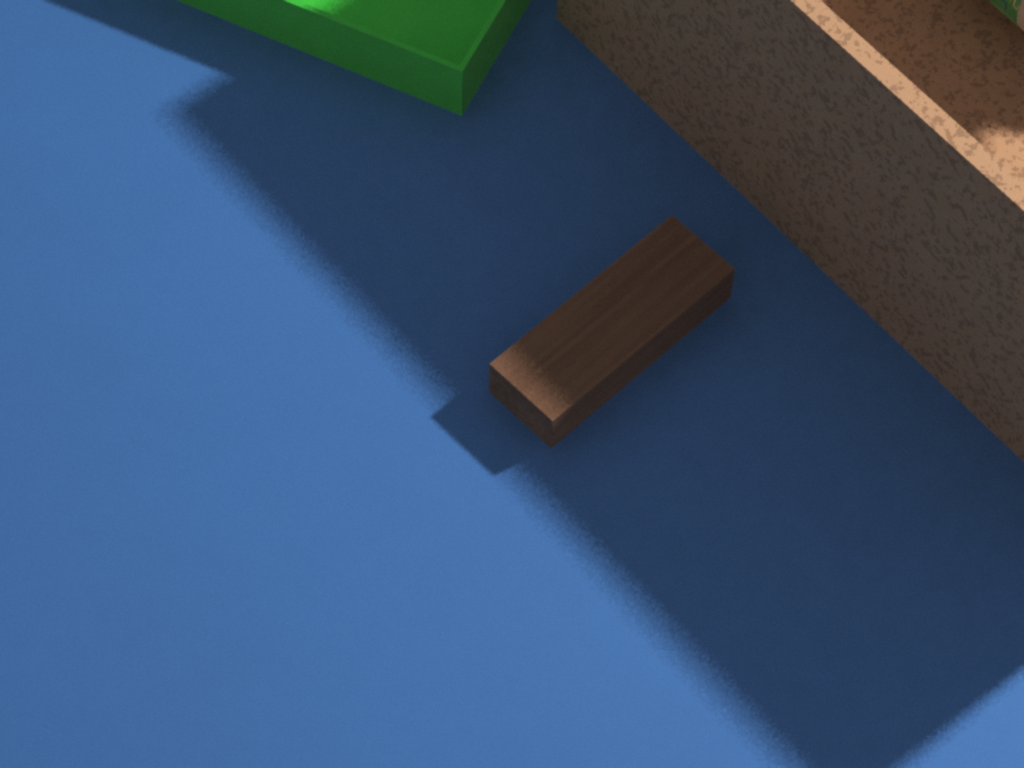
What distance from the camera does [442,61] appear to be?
1.002 metres

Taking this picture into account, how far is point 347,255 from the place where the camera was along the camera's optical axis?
3.253 ft

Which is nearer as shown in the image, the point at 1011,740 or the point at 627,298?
the point at 1011,740

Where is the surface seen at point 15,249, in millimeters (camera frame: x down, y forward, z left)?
(-48, 990, 176)

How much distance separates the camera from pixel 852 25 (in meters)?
1.043

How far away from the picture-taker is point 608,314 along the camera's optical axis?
0.959 m

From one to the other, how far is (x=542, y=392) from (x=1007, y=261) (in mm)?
163

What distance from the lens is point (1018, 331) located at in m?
0.907

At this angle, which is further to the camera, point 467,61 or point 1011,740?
point 467,61

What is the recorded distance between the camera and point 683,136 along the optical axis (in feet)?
3.342

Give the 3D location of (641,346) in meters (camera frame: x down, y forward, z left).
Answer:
(-0.013, 0.953, -0.044)

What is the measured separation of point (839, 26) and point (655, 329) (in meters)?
0.126

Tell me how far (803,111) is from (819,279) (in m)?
0.077

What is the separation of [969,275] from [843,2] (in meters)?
0.176

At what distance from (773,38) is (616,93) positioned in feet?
0.379

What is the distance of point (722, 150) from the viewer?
100.0cm

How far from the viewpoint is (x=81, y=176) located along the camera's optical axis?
1006 millimetres

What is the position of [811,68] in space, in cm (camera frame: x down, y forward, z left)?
(-10.3, 91.6, -9.8)

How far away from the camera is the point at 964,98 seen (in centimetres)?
102.8

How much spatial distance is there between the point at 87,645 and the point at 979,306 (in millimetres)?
312
